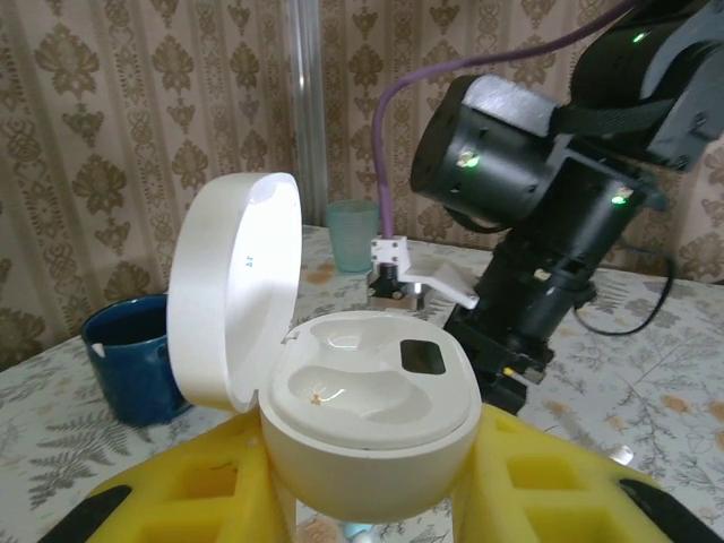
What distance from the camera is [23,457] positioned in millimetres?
344

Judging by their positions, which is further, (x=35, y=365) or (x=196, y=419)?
(x=35, y=365)

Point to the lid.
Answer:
[235,304]

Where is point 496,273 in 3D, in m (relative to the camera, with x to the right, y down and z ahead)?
(0.080, 0.001, 0.271)

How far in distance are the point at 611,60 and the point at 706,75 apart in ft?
0.156

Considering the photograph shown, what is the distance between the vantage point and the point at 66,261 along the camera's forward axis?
19.92 inches

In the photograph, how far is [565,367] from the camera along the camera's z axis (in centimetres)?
44.0

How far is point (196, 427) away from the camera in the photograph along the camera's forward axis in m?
0.371

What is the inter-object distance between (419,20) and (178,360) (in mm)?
781

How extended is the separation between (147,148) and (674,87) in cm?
57.8

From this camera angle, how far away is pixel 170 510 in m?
0.056

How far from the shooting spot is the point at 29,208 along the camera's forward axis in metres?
0.465

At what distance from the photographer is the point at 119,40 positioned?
1.712 ft

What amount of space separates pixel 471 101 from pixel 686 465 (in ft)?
1.031

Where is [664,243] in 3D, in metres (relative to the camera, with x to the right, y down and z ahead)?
(0.457, -0.043, 0.668)

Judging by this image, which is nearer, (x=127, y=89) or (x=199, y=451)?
(x=199, y=451)

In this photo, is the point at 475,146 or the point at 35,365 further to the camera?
the point at 35,365

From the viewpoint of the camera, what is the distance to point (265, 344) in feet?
0.322

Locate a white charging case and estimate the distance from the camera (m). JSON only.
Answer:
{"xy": [375, 425], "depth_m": 0.065}
